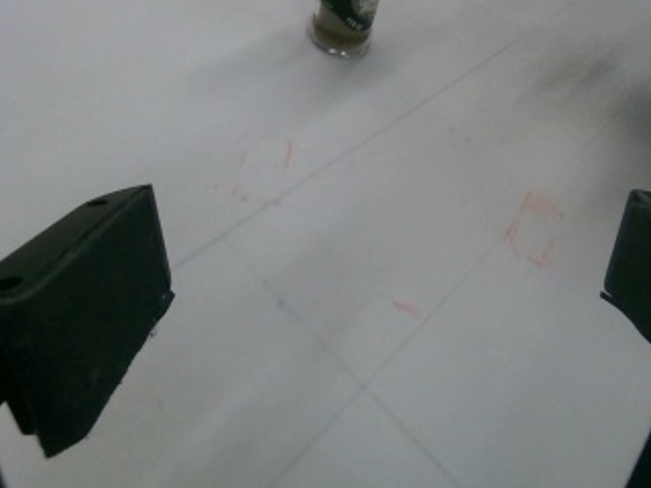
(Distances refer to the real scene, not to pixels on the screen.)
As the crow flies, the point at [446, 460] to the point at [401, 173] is 14.4 centimeters.
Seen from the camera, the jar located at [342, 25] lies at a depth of 26.6 centimeters.
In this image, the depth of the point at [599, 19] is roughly 37.1 centimeters.
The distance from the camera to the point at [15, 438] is 15.7 centimeters.
